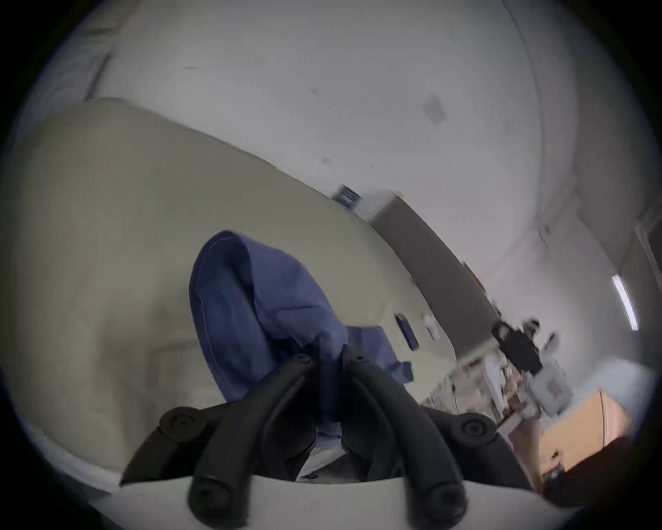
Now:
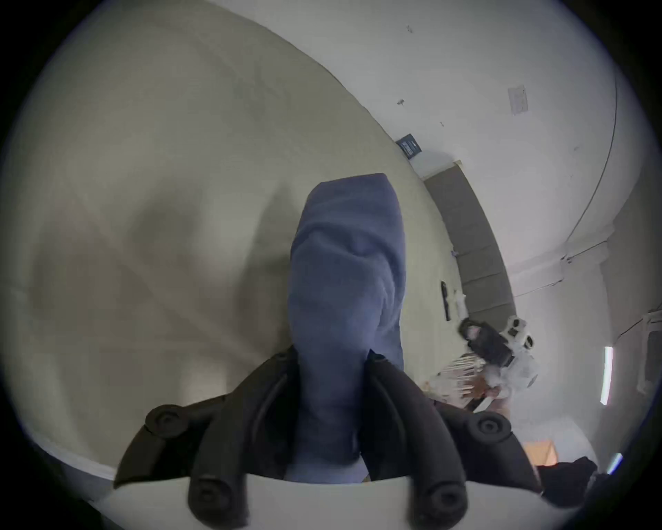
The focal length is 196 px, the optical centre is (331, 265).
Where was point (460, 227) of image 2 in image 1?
[414, 254]
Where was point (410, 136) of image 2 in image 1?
[344, 187]
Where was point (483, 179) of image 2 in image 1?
[429, 199]
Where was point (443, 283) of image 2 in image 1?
[398, 315]
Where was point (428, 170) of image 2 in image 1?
[372, 213]
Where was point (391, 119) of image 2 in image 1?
[323, 179]
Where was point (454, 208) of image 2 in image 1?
[404, 238]
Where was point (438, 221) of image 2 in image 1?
[389, 258]
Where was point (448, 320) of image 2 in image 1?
[413, 348]
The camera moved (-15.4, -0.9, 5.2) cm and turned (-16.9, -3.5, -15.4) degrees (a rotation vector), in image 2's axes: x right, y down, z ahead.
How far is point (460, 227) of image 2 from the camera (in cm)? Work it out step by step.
Same point in image 1: (414, 254)
Lens distortion: too large to triangulate
Depth: about 97.2 cm
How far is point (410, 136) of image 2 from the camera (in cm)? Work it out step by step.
Same point in image 1: (344, 187)
Lens distortion: too large to triangulate
Depth: about 98.9 cm
